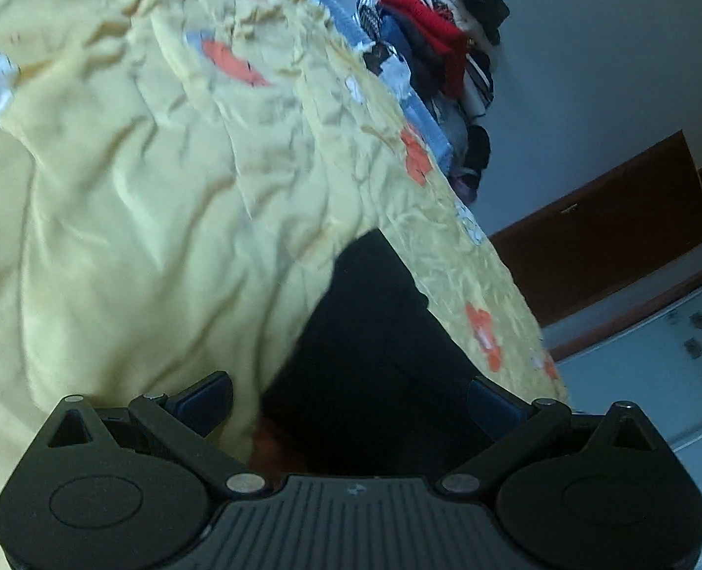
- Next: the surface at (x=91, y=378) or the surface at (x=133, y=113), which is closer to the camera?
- the surface at (x=91, y=378)
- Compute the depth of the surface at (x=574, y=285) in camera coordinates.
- 240.5 centimetres
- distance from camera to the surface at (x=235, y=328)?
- 16.0 centimetres
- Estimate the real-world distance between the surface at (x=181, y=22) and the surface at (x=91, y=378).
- 27.4 centimetres
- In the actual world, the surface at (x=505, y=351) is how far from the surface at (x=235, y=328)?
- 46.1 centimetres
